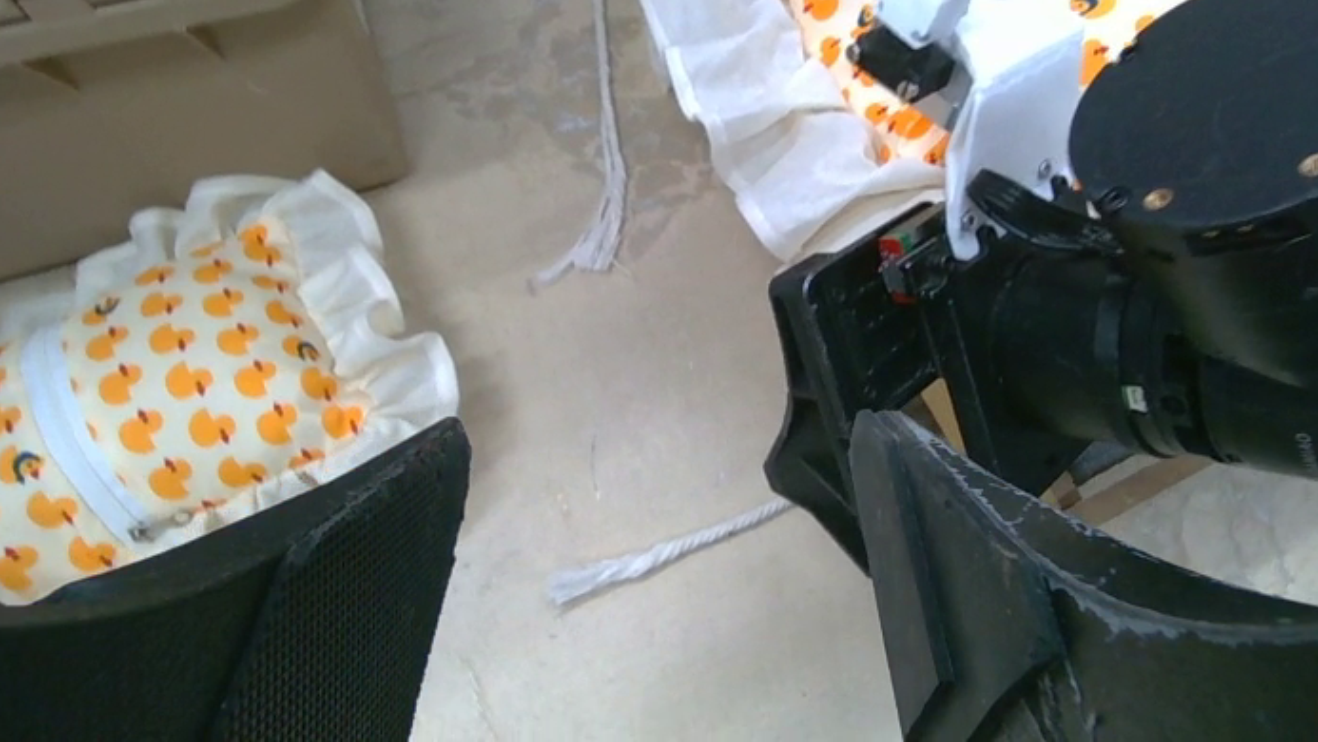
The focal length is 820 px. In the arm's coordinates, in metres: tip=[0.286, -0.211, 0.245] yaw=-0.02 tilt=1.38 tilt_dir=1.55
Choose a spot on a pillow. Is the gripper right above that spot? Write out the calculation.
Pillow: at (158, 408)
Going straight down, the gripper lands at: (682, 626)
Error right in the image ≈ -0.207 m
Error up in the image ≈ 0.069 m
Image right, in the arm's axes = (cos(yaw), sin(yaw)) = (cos(-0.02), sin(-0.02)) = (1.000, -0.020)
Image up, in the arm's axes = (-sin(yaw), cos(yaw)) = (0.020, 1.000)
Move = error right * image right + error up * image up = -0.207 * (1.000, -0.020) + 0.069 * (0.020, 1.000) = (-0.206, 0.073) m
Goal = tip + move = (0.286, -0.211) + (-0.206, 0.073) = (0.080, -0.138) m
Distance to move = sqrt((-0.206)^2 + 0.073^2) = 0.219 m
Lined up (within 0.02 m)? 0.219 >= 0.02, so no
